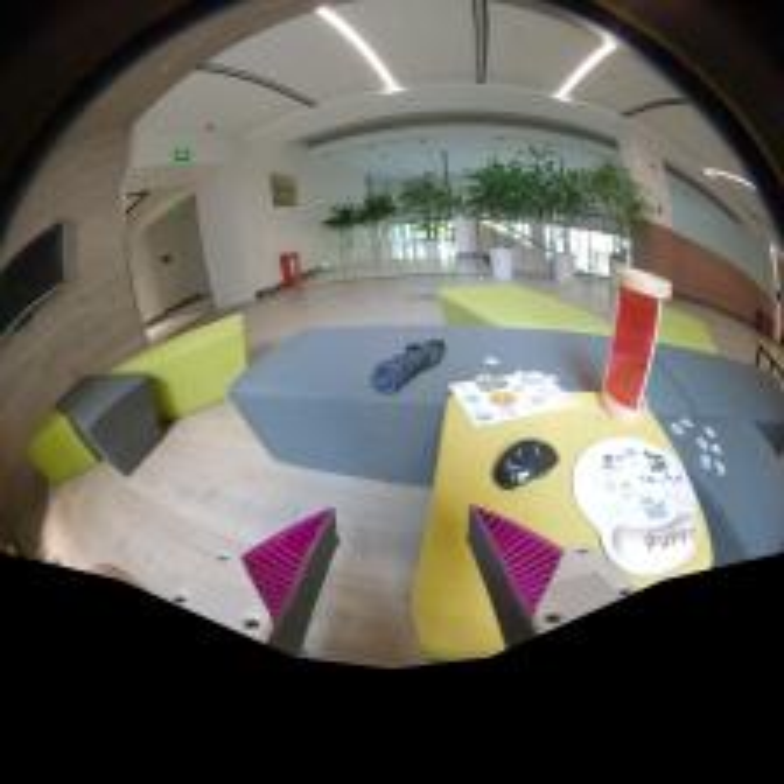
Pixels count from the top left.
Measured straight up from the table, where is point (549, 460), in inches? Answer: 0.8
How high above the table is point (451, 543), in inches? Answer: 0.0
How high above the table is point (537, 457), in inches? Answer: 1.0
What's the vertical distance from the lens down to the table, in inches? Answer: 11.9
